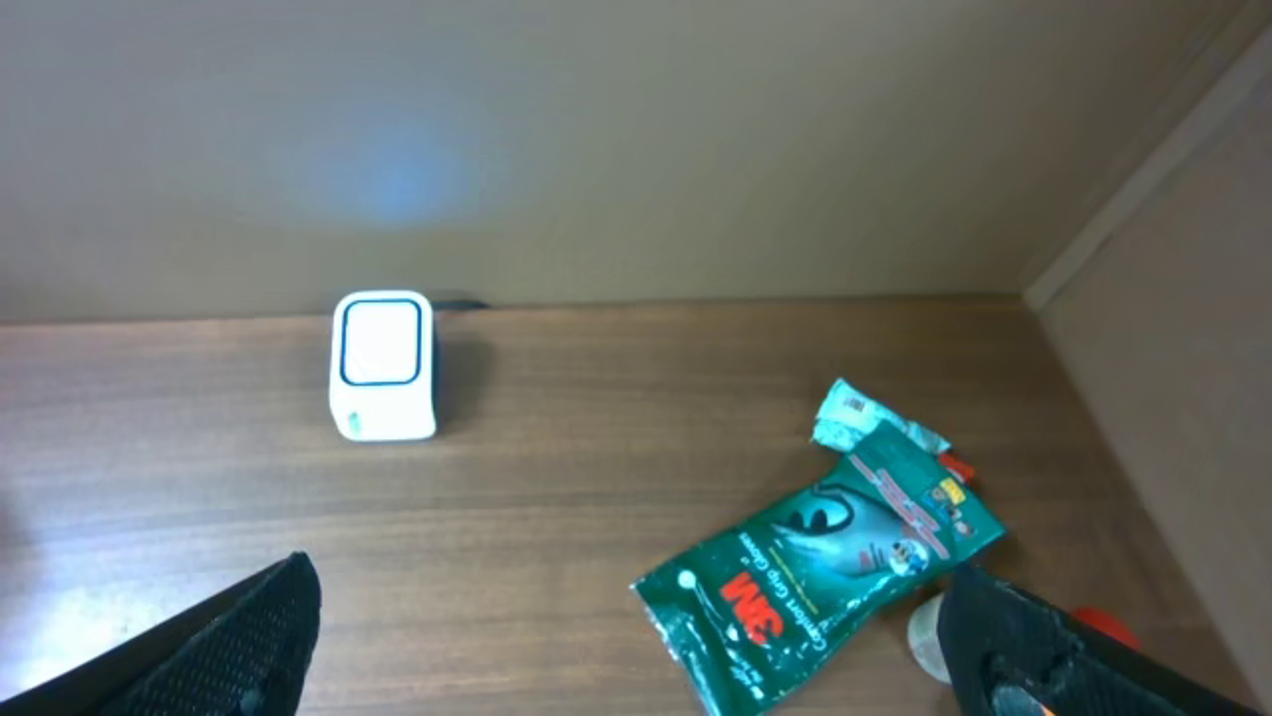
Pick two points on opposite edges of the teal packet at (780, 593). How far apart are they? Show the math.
Real size ≈ 28.5 cm
Edge pixels: (679, 659), (957, 481)
Size in pixels = √((957 − 679)² + (659 − 481)²) = 330 px
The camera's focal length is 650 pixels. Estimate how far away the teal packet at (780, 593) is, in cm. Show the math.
Depth = focal length × real size / size in pixels = 650 × 28.5 / 330 = 56.1 cm
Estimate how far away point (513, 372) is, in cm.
67.4
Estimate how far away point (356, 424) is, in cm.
58.8
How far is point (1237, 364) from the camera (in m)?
0.561
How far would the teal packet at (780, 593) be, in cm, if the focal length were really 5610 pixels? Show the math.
Depth = focal length × real size / size in pixels = 5610 × 28.5 / 330 = 484.5 cm
